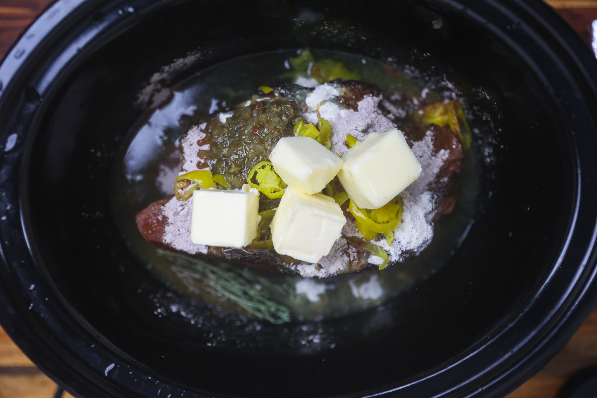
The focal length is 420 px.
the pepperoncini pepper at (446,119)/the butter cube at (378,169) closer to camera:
the butter cube
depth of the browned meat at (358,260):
23.9 centimeters
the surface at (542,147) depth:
21.4 centimeters
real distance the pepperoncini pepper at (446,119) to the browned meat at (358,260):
10.4 centimeters
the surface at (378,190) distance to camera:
19.8 centimeters
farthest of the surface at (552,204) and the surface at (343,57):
the surface at (343,57)
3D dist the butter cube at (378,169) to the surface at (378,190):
1.0 centimeters
